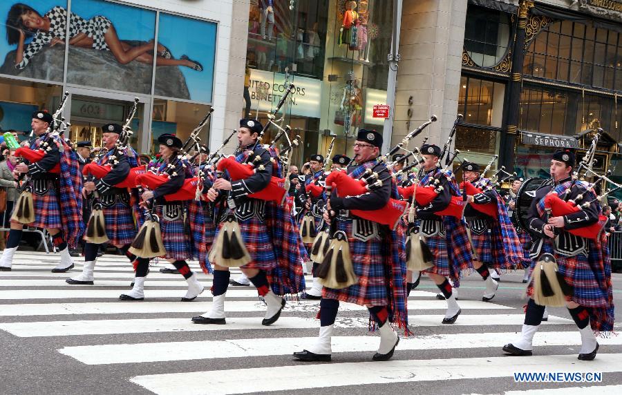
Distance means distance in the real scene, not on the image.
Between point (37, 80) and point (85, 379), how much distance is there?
11.9 meters

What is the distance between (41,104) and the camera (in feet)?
52.1

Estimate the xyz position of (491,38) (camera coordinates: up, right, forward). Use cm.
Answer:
(491, 557, 2559)

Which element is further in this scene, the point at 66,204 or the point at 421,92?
the point at 421,92

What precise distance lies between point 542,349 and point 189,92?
12.2 m

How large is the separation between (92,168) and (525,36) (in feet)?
66.1

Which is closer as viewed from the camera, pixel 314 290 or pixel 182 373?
pixel 182 373

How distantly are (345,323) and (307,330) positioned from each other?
73cm

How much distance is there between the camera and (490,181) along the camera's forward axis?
11055mm

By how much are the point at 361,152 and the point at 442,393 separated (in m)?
1.97

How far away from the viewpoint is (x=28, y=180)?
401 inches

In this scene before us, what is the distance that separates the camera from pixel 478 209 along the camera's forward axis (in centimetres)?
1096

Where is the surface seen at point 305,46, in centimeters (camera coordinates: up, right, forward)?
(385, -13, 2119)

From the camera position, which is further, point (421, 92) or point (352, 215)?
point (421, 92)

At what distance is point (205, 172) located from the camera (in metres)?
9.83

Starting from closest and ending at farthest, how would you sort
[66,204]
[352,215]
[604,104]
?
1. [352,215]
2. [66,204]
3. [604,104]

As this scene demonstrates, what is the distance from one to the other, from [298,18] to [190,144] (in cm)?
1215

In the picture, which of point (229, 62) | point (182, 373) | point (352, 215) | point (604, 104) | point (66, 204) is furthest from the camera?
point (604, 104)

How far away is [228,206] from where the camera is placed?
24.4 ft

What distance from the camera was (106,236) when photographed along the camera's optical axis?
9.12m

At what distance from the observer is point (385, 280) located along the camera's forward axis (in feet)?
20.8

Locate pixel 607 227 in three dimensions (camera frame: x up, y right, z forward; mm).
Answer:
(-278, 2748, 7684)

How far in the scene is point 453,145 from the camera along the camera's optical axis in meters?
24.6
